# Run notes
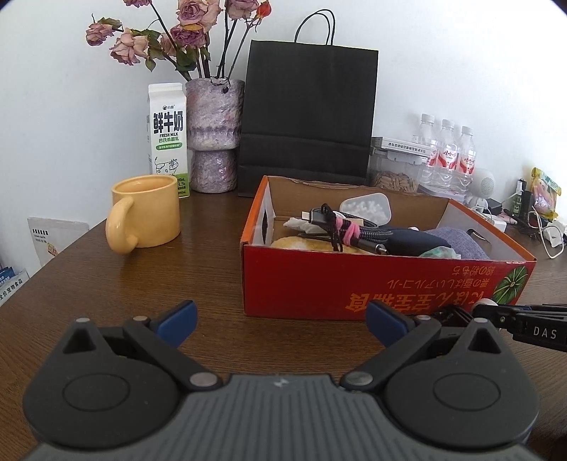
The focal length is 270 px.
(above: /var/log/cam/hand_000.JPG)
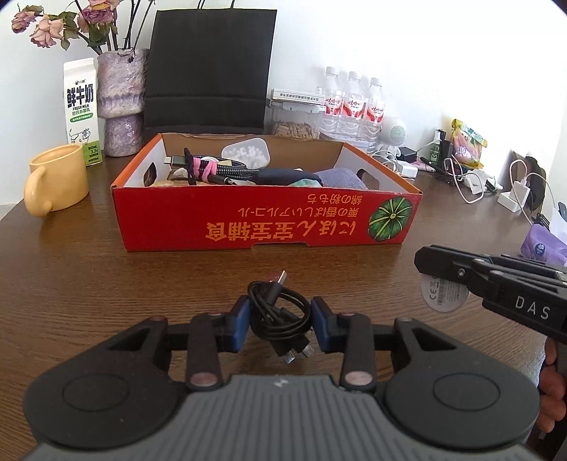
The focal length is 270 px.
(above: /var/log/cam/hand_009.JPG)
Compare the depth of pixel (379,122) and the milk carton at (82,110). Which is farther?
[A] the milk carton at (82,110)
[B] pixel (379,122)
B
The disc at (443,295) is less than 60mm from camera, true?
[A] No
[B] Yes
A
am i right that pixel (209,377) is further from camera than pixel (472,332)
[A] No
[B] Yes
A
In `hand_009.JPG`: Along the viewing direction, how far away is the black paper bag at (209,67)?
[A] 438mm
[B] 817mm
A
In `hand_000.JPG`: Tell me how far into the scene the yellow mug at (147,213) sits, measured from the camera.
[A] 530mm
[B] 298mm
B
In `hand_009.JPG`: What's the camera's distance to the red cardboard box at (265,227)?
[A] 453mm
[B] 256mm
B
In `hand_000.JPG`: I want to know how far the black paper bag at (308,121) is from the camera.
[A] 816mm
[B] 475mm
B
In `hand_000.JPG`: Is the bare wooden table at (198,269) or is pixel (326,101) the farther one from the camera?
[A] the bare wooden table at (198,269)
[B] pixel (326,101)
B
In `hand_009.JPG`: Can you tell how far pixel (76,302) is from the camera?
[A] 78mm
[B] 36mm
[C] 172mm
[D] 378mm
C
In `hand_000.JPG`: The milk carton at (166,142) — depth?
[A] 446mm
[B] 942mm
A
